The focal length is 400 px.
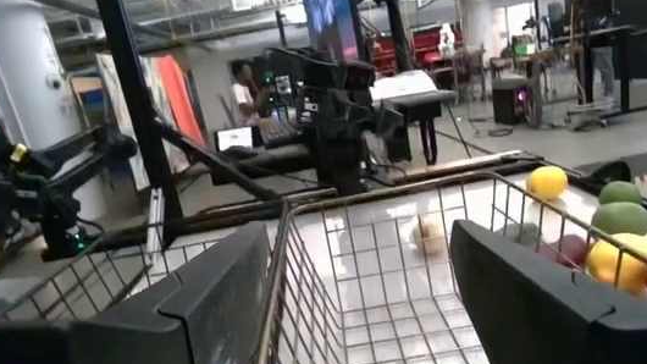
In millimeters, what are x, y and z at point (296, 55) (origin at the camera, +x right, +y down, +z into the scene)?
(-45, -209, 651)

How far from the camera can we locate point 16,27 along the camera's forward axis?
3839 mm

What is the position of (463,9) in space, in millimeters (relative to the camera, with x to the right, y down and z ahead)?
(1766, -2183, 4952)

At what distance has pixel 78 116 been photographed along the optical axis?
4410 millimetres

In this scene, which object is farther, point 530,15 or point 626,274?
point 530,15

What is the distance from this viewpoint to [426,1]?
4.99m

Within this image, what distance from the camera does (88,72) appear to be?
489.4 centimetres

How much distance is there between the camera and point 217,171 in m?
0.78

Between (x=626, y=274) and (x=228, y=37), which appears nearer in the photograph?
(x=626, y=274)

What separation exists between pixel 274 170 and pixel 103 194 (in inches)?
151.93

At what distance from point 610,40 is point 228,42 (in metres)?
4.27

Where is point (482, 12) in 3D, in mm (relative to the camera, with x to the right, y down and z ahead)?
(2003, -2127, 4927)

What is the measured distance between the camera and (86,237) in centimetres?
85.5

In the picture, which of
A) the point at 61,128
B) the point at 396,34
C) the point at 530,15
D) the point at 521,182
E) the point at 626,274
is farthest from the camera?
the point at 530,15

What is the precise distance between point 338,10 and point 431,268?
0.83 m

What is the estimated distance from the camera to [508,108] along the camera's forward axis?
484.7 centimetres

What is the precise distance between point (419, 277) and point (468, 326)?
10.7cm

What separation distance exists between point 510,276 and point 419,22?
217.78 inches

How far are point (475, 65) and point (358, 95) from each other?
5.03 meters

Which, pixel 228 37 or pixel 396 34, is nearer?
pixel 396 34

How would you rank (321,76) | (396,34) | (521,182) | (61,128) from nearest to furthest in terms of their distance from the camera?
(321,76) → (521,182) → (396,34) → (61,128)

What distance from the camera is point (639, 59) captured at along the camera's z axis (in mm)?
4300

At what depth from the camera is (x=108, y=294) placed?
0.61 m
